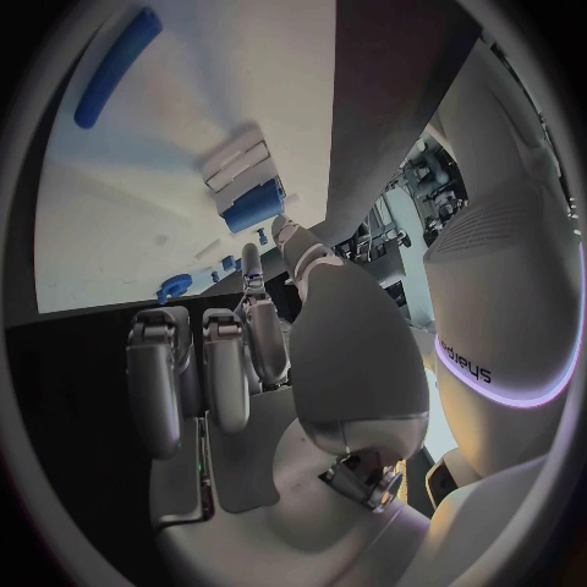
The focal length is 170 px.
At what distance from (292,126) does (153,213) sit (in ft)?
0.463

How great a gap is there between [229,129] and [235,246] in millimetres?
188

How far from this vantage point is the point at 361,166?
0.213 meters

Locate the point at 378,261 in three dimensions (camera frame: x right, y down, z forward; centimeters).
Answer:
(83.5, -23.7, 139.4)

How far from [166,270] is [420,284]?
124.55 inches

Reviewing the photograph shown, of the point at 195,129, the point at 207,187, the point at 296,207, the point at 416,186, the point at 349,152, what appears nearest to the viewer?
the point at 195,129

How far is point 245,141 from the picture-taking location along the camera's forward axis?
10.3 cm

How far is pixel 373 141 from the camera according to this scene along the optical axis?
0.536ft

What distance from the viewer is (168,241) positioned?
0.538 feet

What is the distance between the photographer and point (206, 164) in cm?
10.9

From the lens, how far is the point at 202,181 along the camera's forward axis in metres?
0.122

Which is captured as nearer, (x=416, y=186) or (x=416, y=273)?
(x=416, y=186)

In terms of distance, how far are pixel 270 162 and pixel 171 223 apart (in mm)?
115

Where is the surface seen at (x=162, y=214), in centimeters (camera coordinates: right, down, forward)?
(-12.4, -6.1, 12.5)

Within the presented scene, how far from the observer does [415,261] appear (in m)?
2.238

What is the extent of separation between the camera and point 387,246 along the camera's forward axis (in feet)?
4.454

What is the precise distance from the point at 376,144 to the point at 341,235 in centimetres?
42.8

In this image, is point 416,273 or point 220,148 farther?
point 416,273

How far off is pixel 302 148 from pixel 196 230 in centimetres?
14.5

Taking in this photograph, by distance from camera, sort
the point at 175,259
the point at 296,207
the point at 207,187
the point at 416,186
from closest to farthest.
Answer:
the point at 207,187
the point at 175,259
the point at 296,207
the point at 416,186

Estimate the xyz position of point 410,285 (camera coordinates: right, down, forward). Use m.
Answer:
(2.039, -0.096, 2.325)

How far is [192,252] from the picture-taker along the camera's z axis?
0.219 meters

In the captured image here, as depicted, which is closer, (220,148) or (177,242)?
(220,148)
